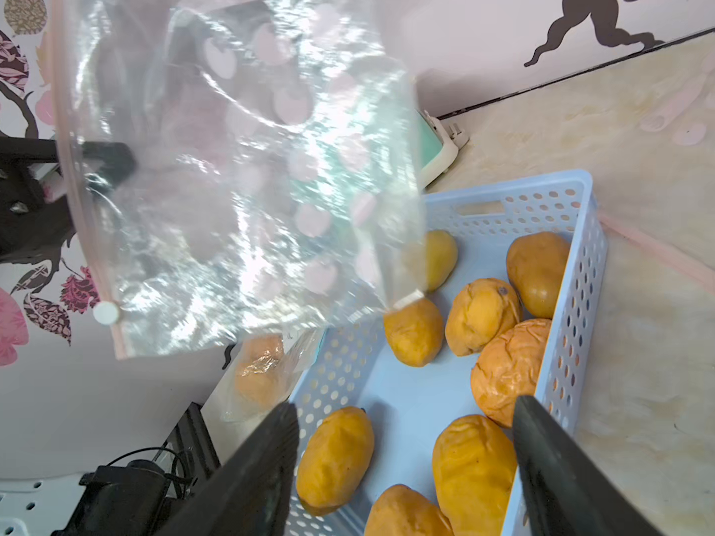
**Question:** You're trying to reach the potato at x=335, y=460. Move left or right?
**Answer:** It's left for the potato at x=335, y=460.

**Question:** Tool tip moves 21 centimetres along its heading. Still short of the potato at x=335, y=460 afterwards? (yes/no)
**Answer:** no

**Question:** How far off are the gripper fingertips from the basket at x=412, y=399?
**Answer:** 28.3 centimetres away.

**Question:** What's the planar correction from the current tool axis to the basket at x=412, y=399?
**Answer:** The gripper should go 0.5 centimetres right and 22.0 centimetres down.

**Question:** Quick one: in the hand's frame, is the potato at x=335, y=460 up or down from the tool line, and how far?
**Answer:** Looks like 22.5 centimetres down.

